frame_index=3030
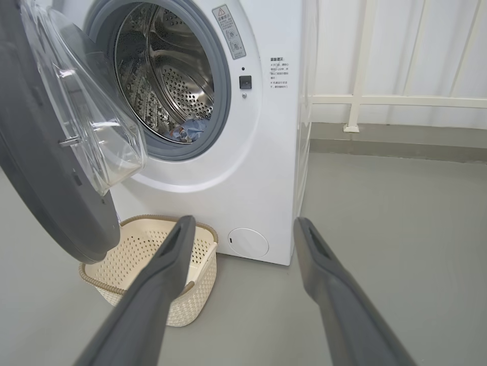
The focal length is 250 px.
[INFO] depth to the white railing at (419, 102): 103.1 centimetres
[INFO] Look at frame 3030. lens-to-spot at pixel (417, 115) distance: 111.6 centimetres
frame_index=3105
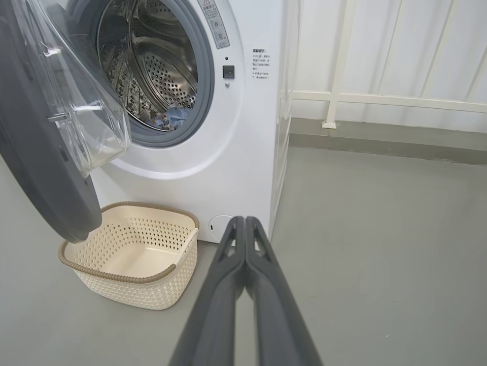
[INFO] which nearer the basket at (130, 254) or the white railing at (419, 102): the basket
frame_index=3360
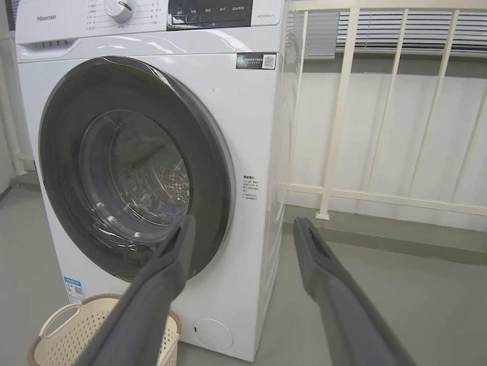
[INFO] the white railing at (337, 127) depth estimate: 108.3 centimetres
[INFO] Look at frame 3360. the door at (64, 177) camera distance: 54.5 centimetres
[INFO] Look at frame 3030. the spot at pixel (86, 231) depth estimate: 25.1 centimetres
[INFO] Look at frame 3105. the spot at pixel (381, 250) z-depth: 64.5 centimetres
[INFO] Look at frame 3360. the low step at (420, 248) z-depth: 105.2 centimetres
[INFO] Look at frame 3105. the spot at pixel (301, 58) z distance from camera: 109.0 centimetres
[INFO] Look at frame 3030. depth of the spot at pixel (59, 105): 22.1 centimetres
